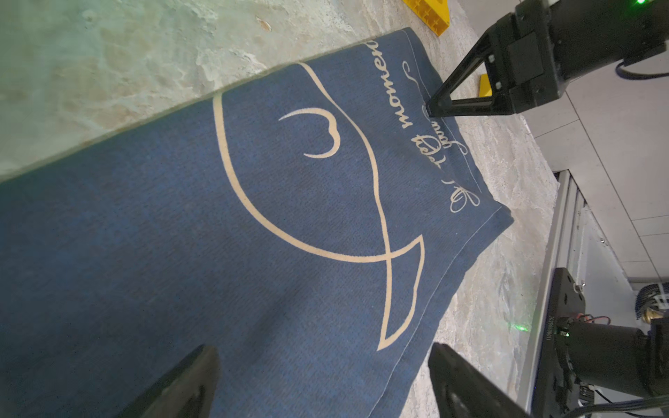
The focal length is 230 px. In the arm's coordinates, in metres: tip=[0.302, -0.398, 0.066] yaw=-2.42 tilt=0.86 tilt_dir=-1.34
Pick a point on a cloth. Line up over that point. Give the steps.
Cloth: pixel (279, 225)
Spot straight below the gripper: (291, 326)
Gap right in the image ≈ -0.009 m
Gap up in the image ≈ 0.055 m
Image right, in the arm's axes = (cos(yaw), sin(yaw)) = (cos(-2.42), sin(-2.42)) = (-0.751, -0.661)
Image up, in the arm's axes = (-sin(yaw), cos(yaw)) = (0.661, -0.751)
Move = gap right · image right + gap up · image up = -0.009 · (-0.751, -0.661) + 0.055 · (0.661, -0.751) = (0.043, -0.035) m
Target = tip + move = (0.302, -0.398) + (0.043, -0.035) = (0.345, -0.433) m
Distance to move = √(0.043² + (-0.035)²) = 0.055 m
Lined up to begin with (within 0.02 m)? 0.055 ≥ 0.02, so no
